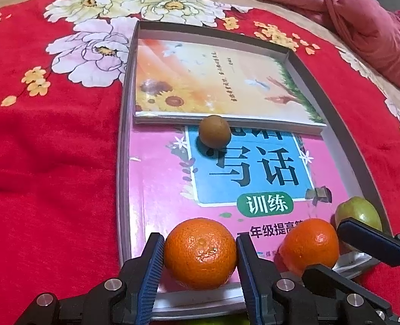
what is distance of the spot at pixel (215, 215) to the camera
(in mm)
161 mm

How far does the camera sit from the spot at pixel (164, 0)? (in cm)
34.7 cm

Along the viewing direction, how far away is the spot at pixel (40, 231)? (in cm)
12.9 cm

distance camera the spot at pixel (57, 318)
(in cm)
5.5 cm

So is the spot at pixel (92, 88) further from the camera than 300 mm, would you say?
no

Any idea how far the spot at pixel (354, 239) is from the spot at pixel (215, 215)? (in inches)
4.0 in

